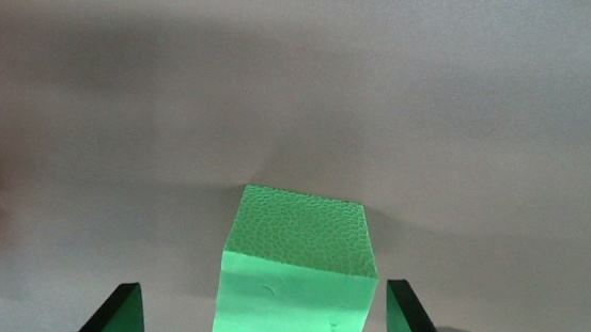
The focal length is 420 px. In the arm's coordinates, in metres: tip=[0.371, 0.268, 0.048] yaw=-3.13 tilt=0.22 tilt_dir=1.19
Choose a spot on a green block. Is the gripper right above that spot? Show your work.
Green block: pixel (292, 290)
Going straight down, the gripper lands at: (265, 288)
Gap right in the picture ≈ 0.011 m
Gap up in the picture ≈ 0.003 m
Picture right, in the arm's axes = (cos(yaw), sin(yaw)) = (cos(-3.13), sin(-3.13)) = (-1.000, -0.012)
Picture up, in the arm's axes = (-sin(yaw), cos(yaw)) = (0.012, -1.000)
Move = gap right * picture right + gap up * picture up = 0.011 * (-1.000, -0.012) + 0.003 * (0.012, -1.000) = (-0.011, -0.003) m
Goal = tip + move = (0.371, 0.268) + (-0.011, -0.003) = (0.360, 0.265) m
Distance to move = sqrt((-0.011)^2 + (-0.003)^2) = 0.011 m
Lined up (within 0.02 m)? 0.011 < 0.02, so yes
